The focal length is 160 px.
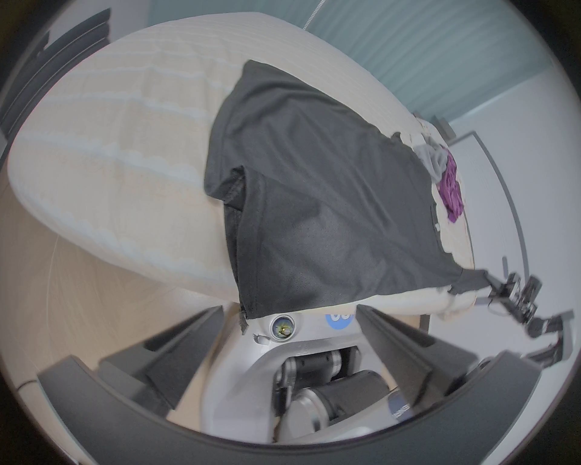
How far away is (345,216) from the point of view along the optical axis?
17.7 centimetres

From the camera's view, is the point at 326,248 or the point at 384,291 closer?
the point at 326,248

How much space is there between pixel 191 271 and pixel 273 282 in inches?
2.80

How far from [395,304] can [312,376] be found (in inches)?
11.88

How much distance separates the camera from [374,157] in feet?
0.846

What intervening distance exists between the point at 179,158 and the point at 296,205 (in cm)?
11.9

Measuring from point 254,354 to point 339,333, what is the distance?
0.206 metres

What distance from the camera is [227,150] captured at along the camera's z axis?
5.27 inches

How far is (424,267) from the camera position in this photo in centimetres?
26.3

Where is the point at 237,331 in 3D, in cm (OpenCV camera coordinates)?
(-10.8, 20.3, 28.3)

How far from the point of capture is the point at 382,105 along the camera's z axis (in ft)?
1.545

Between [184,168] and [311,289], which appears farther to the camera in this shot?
[311,289]

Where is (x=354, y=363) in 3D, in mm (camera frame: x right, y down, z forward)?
(186, 378, 352)

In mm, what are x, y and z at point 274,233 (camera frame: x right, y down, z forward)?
(-14, 0, 143)

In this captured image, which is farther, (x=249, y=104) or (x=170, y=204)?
(x=249, y=104)

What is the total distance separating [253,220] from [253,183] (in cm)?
3.4

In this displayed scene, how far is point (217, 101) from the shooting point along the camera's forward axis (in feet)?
0.479

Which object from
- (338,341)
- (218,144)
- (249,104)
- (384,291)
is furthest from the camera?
(338,341)

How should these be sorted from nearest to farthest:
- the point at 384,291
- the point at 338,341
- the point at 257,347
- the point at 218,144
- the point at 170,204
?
the point at 170,204 → the point at 218,144 → the point at 384,291 → the point at 257,347 → the point at 338,341

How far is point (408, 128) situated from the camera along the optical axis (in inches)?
22.41

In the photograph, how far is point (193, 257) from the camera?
11.3cm

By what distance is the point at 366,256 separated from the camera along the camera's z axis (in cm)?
18.2

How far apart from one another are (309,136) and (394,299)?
0.892 ft
